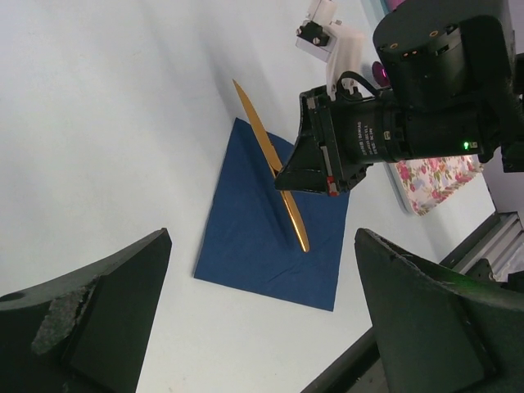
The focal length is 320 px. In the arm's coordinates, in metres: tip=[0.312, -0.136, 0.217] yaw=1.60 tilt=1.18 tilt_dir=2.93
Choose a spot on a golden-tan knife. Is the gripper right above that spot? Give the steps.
Golden-tan knife: at (268, 149)
Going straight down, the gripper lands at: (161, 258)
Offset right in the picture ≈ 0.116 m
Offset up in the picture ≈ 0.135 m
Picture right, in the arm's axes = (cos(yaw), sin(yaw)) = (cos(1.60), sin(1.60)) = (-0.029, 1.000)
Picture up, in the arm's axes = (-sin(yaw), cos(yaw)) = (-1.000, -0.029)
Move = offset right × picture right + offset up × picture up = 0.116 × (-0.029, 1.000) + 0.135 × (-1.000, -0.029) = (-0.138, 0.112) m
Goal = tip + move = (0.312, -0.136) + (-0.138, 0.112) = (0.174, -0.024) m
Distance to move = √((-0.138)² + 0.112²) = 0.178 m
Lined up (within 0.02 m)? 0.178 ≥ 0.02, so no
